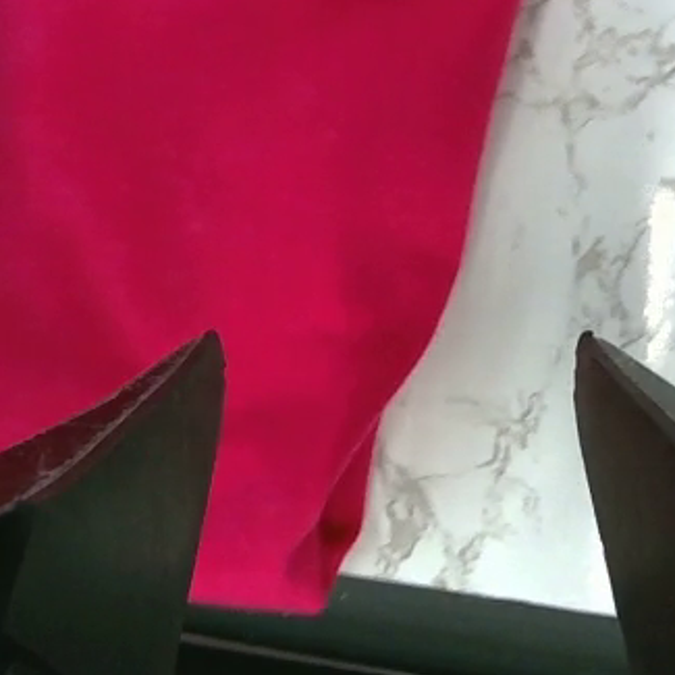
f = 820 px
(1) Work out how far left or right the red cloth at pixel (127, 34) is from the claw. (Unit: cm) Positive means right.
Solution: -7
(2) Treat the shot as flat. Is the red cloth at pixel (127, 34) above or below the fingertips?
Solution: above
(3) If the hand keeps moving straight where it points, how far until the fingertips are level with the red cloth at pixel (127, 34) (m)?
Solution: 0.09
